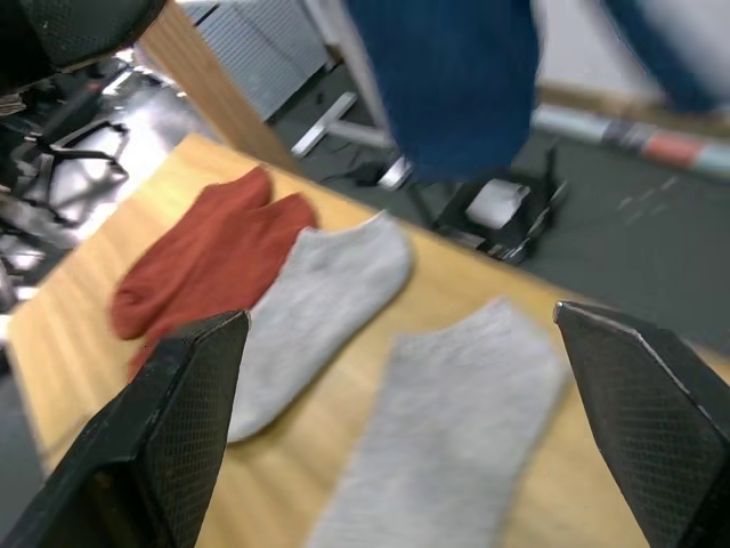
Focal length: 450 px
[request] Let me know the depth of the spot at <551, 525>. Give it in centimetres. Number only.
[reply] 20.1
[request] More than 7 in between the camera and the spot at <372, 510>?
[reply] yes
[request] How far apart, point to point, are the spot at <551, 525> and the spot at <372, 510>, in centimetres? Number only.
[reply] 8.9
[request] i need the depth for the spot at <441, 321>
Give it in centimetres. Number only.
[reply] 28.8
